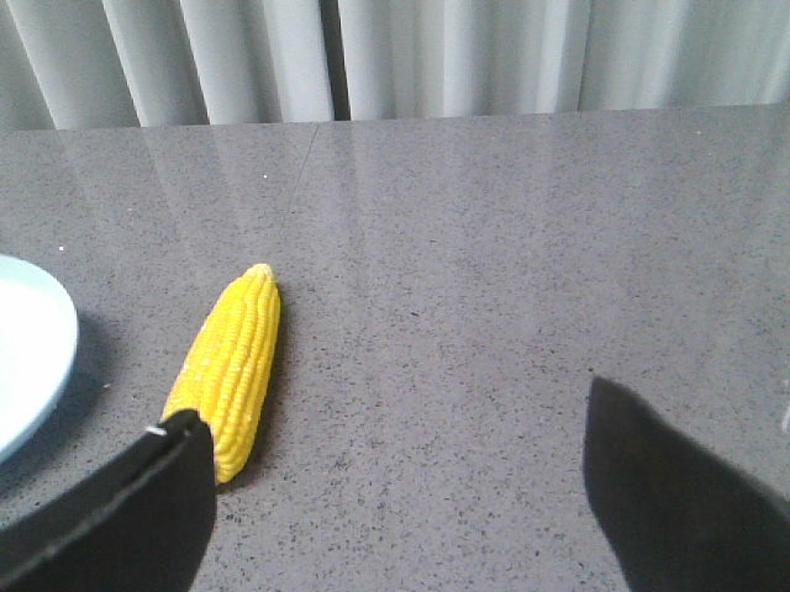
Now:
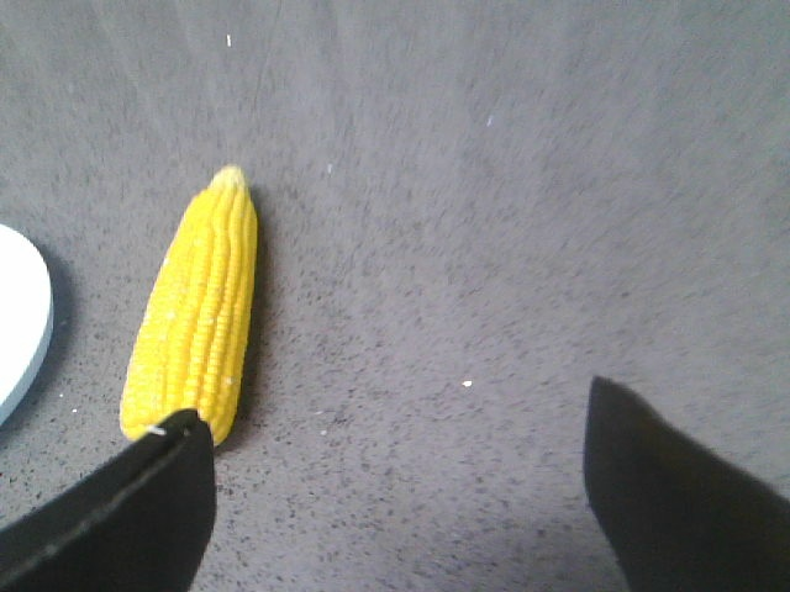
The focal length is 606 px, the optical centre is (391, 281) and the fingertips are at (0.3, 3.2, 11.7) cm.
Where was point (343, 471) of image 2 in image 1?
[341, 505]
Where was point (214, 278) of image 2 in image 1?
[243, 337]
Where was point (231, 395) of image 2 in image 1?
[249, 430]
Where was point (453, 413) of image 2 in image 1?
[440, 460]
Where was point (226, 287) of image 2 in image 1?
[253, 346]
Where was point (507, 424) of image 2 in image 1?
[487, 469]
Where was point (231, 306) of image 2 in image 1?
[255, 361]
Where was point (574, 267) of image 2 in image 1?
[548, 347]
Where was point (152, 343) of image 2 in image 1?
[189, 382]
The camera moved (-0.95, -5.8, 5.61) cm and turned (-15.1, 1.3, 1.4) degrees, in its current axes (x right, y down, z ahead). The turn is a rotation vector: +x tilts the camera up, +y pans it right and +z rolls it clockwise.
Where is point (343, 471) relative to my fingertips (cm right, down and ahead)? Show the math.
Match in image 1: (341, 505)
Lens distortion: small
Corrected for the turn = (341, 505) rotated by (15.1, -1.3, -1.4) degrees = (334, 337)
Disparity in y = 337 - 471 = -134 px
Pixels from centre = 337 - 281 = 56 px
Depth = (focal length * move down - pixels from centre * move ahead) / disparity = (606 * (-5.8) - 56 * 5.61) / (-134) = (-3514.8 - 314.16) / (-134) = -3828.96 / (-134) = 28.6 cm
Right of the camera = (x - centre x) * depth / focal length = (343 - 391) * 28.6 / 606 = -2.3 cm
Down from the camera = (y - centre y) * depth / focal length = (471 - 281) * 28.6 / 606 = 9.0 cm
From the fingertips = (right, down, depth) - fingertips = (-2.3, 9.0, 28.6) - (0.3, 3.2, 11.7) = (-2.6, 5.8, 16.9) cm
Would closing now pinch that exact spot? no
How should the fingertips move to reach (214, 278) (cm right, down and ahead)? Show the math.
Match in image 1: (243, 337)
Lens distortion: small
Corrected for the turn = (243, 337) rotated by (15.1, -1.3, -1.4) degrees = (226, 180)
Disparity in y = 180 - 278 = -98 px
Pixels from centre = 180 - 281 = -101 px
Depth = (focal length * move down - pixels from centre * move ahead) / disparity = (606 * (-5.8) - (-101) * 5.61) / (-98) = (-3514.8 - (-566.61)) / (-98) = -2948.19 / (-98) = 30.1 cm
Right of the camera = (x - centre x) * depth / focal length = (214 - 391) * 30.1 / 606 = -8.8 cm
Down from the camera = (y - centre y) * depth / focal length = (278 - 281) * 30.1 / 606 = -0.1 cm
From the fingertips = (right, down, depth) - fingertips = (-8.8, -0.1, 30.1) - (0.3, 3.2, 11.7) = (-9.1, -3.3, 18.4) cm
Would closing now pinch that exact spot? no
